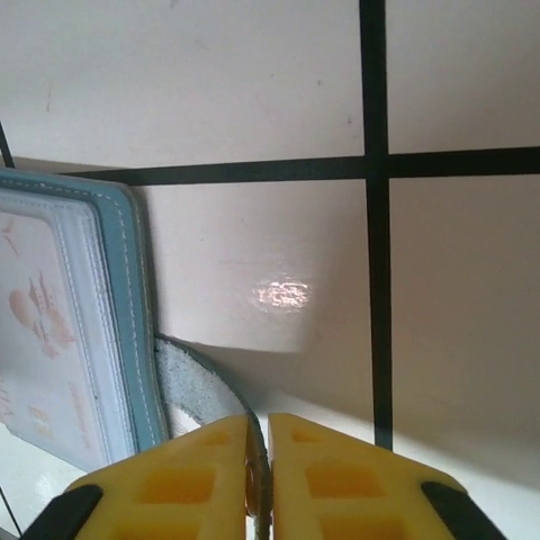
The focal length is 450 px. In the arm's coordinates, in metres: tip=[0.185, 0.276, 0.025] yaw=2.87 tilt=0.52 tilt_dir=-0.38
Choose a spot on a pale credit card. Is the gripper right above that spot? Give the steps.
Pale credit card: at (19, 321)
Where the gripper would land: (290, 397)
Error right in the image ≈ -0.084 m
Error up in the image ≈ 0.006 m
Image right, in the arm's axes = (cos(yaw), sin(yaw)) = (cos(2.87), sin(2.87)) = (-0.963, 0.268)
Image up, in the arm's axes = (-sin(yaw), cos(yaw)) = (-0.268, -0.963)
Move = error right · image right + error up · image up = -0.084 · (-0.963, 0.268) + 0.006 · (-0.268, -0.963) = (0.079, -0.028) m
Target = tip + move = (0.185, 0.276) + (0.079, -0.028) = (0.264, 0.248) m
Length of the move = √(0.079² + (-0.028)²) = 0.084 m
Lined up (within 0.02 m)? 0.084 ≥ 0.02, so no
